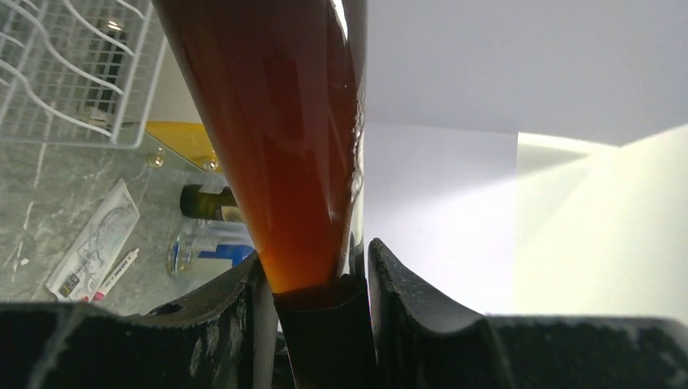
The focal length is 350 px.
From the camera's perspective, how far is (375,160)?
1067 millimetres

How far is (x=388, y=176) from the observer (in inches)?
41.72

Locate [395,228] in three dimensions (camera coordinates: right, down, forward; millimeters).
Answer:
(155, 95, 1033)

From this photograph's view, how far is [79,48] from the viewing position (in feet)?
1.35

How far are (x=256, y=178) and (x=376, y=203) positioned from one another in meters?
0.97

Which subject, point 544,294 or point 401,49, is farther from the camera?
point 544,294

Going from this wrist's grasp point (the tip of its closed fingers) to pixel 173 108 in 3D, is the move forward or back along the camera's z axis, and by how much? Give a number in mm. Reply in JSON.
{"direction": "forward", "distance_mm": 240}

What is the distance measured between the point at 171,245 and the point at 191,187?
0.12m

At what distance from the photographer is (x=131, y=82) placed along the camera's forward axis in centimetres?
30.9

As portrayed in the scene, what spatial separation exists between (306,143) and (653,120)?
1.21 metres

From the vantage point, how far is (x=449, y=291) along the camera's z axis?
100.9 centimetres

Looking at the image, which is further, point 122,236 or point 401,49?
point 401,49

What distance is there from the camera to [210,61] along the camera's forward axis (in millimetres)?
71

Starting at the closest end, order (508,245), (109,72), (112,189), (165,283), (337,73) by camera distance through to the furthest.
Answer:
(337,73)
(109,72)
(112,189)
(165,283)
(508,245)

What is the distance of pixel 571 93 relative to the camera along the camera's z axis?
2.746 ft

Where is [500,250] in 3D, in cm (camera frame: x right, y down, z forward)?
(46.6, 15.8, 103.3)

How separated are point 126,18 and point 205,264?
0.48 m

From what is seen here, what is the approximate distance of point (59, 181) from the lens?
1.310 feet

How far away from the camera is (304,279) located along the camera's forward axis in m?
0.09

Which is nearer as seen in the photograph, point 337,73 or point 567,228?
point 337,73

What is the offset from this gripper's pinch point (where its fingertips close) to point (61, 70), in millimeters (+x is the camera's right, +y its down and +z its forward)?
(-310, -160, 239)

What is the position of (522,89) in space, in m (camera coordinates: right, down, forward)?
(0.433, -0.259, 0.838)

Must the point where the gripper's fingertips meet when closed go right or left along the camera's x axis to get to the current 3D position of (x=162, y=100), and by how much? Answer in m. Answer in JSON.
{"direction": "left", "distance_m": 0.197}

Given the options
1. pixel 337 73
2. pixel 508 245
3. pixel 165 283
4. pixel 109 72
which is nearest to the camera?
pixel 337 73

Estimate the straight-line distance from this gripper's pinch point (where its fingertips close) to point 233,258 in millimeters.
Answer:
663

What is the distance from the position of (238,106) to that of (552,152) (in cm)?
122.1

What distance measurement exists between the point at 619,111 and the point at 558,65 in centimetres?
30.8
